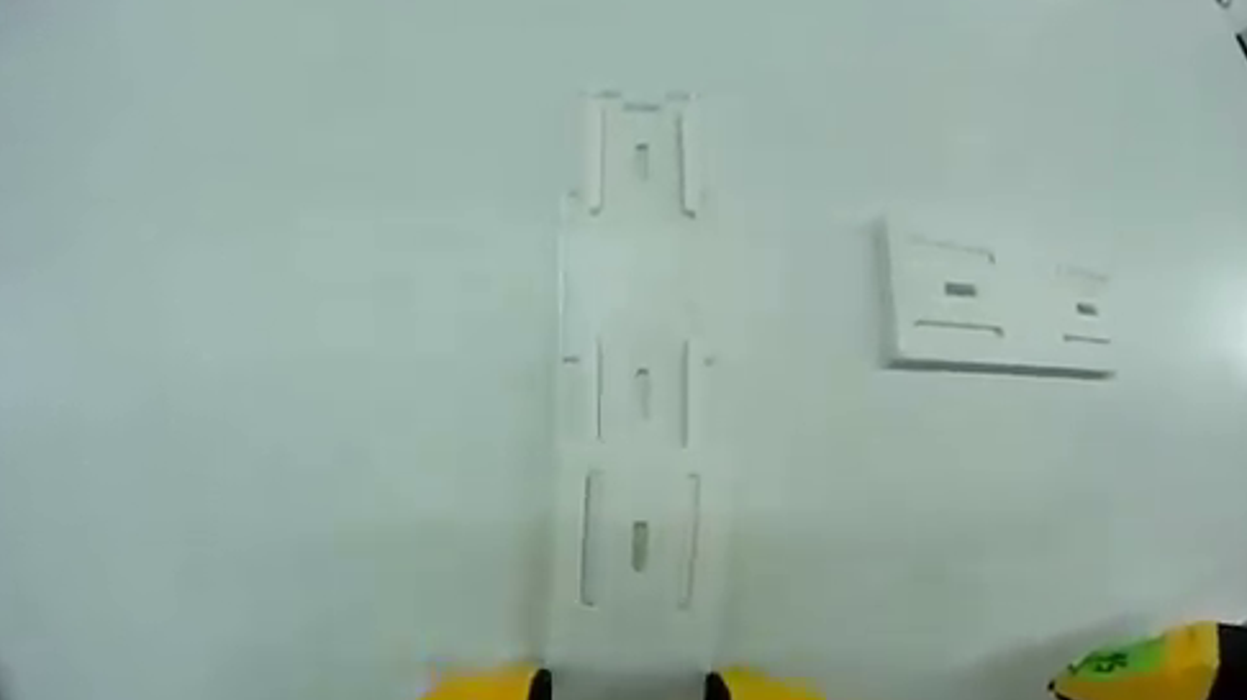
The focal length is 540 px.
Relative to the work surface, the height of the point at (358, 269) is 0.0 in.
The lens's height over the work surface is 4.9 in.
